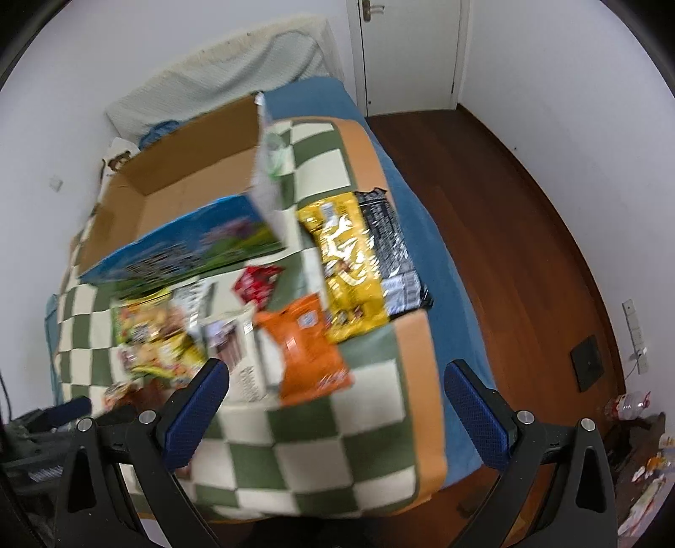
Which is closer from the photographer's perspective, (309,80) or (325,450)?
(325,450)

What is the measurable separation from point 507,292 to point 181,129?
1386 millimetres

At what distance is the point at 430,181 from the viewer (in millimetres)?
1394

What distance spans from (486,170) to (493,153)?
0.259m

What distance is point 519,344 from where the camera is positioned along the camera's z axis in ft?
3.235

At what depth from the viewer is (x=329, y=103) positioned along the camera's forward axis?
43.03 inches

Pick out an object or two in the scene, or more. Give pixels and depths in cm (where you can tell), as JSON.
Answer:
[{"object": "orange packet", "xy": [304, 350], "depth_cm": 29.5}, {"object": "white door", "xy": [409, 50]}, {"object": "blue sheet", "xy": [422, 235]}, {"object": "box", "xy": [177, 202], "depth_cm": 42.5}, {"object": "pillow", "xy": [236, 76], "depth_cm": 112.5}]

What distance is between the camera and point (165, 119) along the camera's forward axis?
3.964ft

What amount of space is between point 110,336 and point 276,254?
0.368 m

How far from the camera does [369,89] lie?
150.1 cm

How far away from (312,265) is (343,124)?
27.2 centimetres

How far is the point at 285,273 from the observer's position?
0.325m

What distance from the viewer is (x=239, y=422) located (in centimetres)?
29.5

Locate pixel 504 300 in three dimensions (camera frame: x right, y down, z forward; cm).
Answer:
(82.5, 7.9, 107.9)

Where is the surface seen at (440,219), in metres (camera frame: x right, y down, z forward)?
(0.565, -0.345, 1.287)

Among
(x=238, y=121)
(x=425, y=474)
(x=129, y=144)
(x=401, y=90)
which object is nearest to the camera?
(x=425, y=474)

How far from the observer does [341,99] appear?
110.7 cm

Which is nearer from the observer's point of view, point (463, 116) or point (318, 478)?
point (318, 478)
